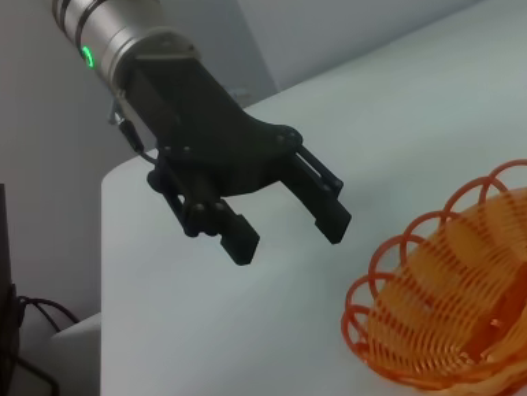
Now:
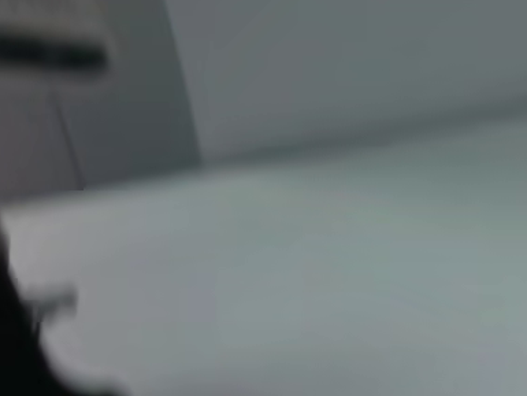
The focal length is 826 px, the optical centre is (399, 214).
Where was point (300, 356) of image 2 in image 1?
[388, 172]
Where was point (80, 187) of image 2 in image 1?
hidden
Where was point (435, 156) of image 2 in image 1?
[457, 25]
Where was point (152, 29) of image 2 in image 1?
[198, 4]
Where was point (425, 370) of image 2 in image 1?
[484, 152]
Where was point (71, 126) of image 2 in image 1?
hidden
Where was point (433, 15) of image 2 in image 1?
out of view
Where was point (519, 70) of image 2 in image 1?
out of view
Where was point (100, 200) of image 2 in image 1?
hidden
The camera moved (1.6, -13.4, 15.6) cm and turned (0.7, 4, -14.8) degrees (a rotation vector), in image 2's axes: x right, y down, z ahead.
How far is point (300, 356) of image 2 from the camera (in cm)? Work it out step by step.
Same point in image 1: (388, 172)
Lens distortion: small
Without the rotation = (388, 172) rotated by (-0.7, -4, 14.8) degrees = (341, 173)
Disparity in y = 173 − 356 = -183 px
Pixels from centre = 173 − 214 = -41 px
Depth = (focal length × move down − pixels from centre × move ahead) ÷ disparity = (826 × (-13.4) − (-41) × 15.6) ÷ (-183) = (-11068.4 − (-639.6)) ÷ (-183) = -10428.8 ÷ (-183) = 57.0 cm
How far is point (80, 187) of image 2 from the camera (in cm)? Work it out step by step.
Same point in image 1: hidden, so can't triangulate
Estimated depth ≈ 111.0 cm
